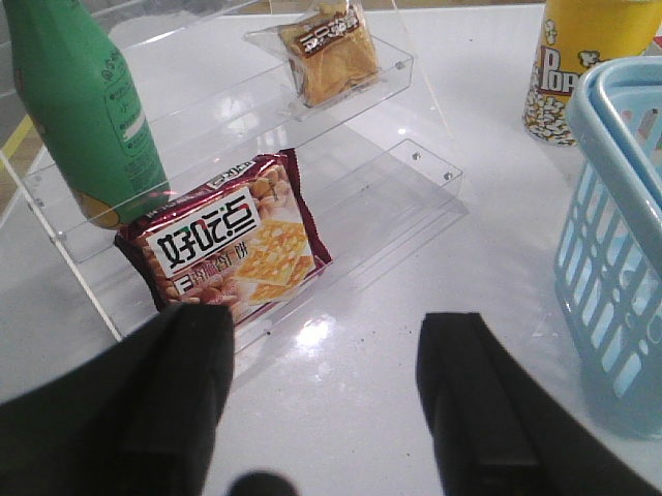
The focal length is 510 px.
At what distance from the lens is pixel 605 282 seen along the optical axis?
1.143 ft

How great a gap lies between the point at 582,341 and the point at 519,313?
5.3cm

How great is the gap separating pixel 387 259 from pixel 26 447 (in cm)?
42.3

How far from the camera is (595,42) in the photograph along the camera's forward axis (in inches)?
19.09

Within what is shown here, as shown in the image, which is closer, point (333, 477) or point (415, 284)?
point (333, 477)

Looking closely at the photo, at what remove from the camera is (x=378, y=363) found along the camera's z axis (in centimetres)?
40.5

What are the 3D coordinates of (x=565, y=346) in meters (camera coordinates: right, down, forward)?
(0.188, 0.098, 0.411)

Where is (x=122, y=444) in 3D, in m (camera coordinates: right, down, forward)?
(-0.031, 0.032, 0.075)

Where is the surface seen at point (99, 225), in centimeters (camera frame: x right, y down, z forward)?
(-16.8, 0.0, 36.8)

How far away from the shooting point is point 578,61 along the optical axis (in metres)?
0.505

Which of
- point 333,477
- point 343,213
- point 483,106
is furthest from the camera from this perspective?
point 483,106

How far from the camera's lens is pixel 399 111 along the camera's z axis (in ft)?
2.112

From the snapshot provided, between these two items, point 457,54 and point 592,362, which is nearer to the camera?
point 592,362

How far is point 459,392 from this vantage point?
0.086m

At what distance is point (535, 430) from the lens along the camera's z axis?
7.7 centimetres

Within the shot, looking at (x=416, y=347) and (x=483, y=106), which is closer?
(x=416, y=347)

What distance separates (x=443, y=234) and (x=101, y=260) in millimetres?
331

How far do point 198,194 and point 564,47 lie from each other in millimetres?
387

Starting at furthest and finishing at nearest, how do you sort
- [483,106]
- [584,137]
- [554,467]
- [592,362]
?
[483,106] > [592,362] > [584,137] > [554,467]

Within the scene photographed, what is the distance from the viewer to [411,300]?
1.462 feet

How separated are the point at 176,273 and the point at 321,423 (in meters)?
0.152

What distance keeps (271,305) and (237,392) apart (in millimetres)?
72

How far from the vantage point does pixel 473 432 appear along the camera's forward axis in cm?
7.7
